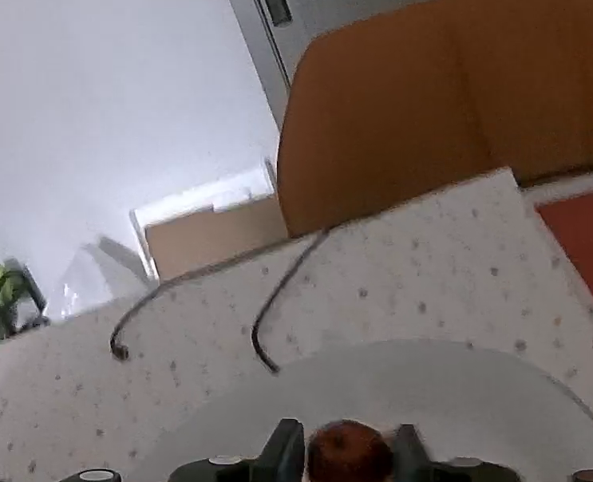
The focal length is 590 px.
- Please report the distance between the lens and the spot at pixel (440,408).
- 24.1cm
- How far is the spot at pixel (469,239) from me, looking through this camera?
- 41.1cm
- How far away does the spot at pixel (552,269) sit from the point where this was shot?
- 33.5cm
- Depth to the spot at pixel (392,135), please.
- 65.6cm
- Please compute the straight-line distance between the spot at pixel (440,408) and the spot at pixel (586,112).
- 49.7cm
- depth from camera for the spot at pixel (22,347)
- 55.0cm
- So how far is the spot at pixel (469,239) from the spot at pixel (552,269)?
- 8.4cm
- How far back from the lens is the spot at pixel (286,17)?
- 154.9cm
